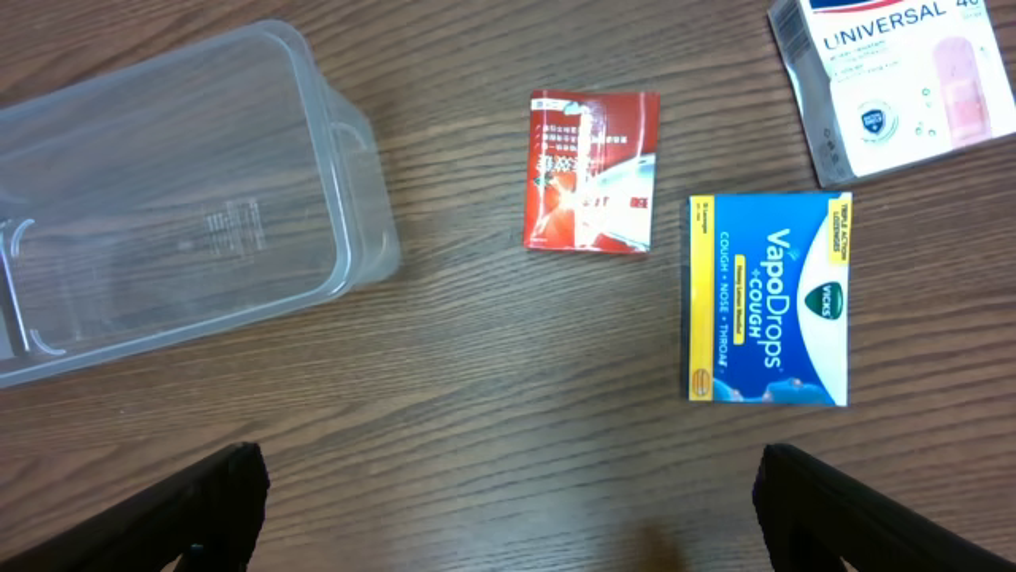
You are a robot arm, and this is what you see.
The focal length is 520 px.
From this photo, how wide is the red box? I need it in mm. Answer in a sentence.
I'd put it at 68 millimetres.
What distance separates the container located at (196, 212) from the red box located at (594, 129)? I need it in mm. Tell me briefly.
About 275 millimetres, straight-line.
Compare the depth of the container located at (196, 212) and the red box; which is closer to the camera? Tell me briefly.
Looks like the red box.
